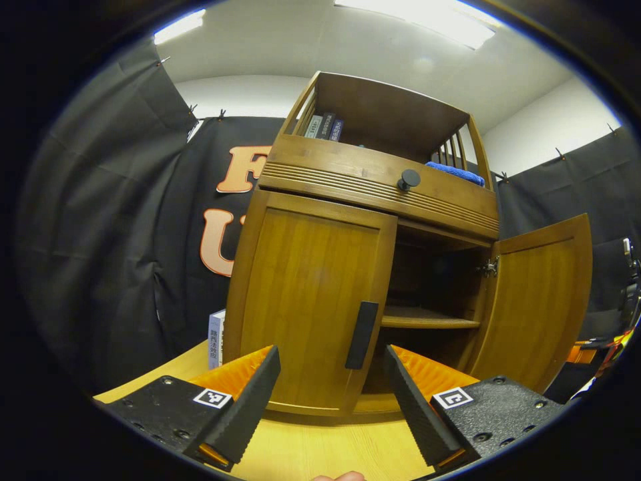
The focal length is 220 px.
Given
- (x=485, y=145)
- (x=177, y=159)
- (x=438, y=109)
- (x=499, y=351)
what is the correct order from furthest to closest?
(x=485, y=145)
(x=177, y=159)
(x=438, y=109)
(x=499, y=351)

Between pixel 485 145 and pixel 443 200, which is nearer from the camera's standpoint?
pixel 443 200

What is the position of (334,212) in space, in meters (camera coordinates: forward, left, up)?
(0.354, -0.024, 0.054)

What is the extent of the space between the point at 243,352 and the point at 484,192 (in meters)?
0.632

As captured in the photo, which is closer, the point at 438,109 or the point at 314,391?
the point at 314,391

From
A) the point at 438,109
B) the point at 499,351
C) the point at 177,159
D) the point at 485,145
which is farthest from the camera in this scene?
the point at 485,145

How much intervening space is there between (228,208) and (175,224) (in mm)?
269

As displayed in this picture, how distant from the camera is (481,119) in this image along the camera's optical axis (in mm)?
1320

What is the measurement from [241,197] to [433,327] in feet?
2.825

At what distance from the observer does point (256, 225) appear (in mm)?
339

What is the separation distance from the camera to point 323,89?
58.8 centimetres

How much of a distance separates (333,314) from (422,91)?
221.1 cm

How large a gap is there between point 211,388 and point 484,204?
0.555 metres

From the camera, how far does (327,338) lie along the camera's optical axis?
0.317 metres

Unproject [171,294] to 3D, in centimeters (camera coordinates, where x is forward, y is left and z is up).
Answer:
(78.4, 69.4, -27.4)

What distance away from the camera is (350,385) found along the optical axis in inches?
12.01

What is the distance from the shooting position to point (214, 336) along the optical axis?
1.610 feet

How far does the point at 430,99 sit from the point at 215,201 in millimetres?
971

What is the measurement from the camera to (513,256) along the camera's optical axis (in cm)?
29.8

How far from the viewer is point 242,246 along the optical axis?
328 mm

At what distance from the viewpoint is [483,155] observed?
1.423ft

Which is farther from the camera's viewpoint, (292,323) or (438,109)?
(438,109)

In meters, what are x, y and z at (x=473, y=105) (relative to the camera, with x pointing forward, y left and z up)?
(1.204, -1.389, 1.458)
